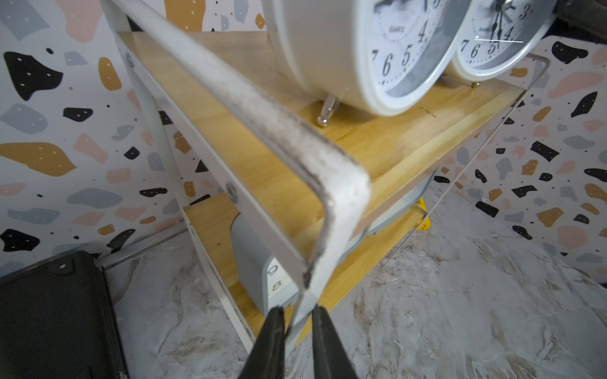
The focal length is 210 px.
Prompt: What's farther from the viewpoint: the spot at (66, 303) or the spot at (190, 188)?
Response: the spot at (190, 188)

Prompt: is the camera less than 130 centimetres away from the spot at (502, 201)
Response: yes

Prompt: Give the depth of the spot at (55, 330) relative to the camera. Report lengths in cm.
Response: 24.8 centimetres

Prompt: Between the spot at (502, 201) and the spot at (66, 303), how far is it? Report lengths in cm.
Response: 96.1 centimetres

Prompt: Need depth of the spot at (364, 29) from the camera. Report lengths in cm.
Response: 6.2 centimetres

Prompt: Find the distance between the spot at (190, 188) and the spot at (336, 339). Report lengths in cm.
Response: 41.8 centimetres

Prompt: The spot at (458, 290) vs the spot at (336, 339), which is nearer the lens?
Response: the spot at (336, 339)

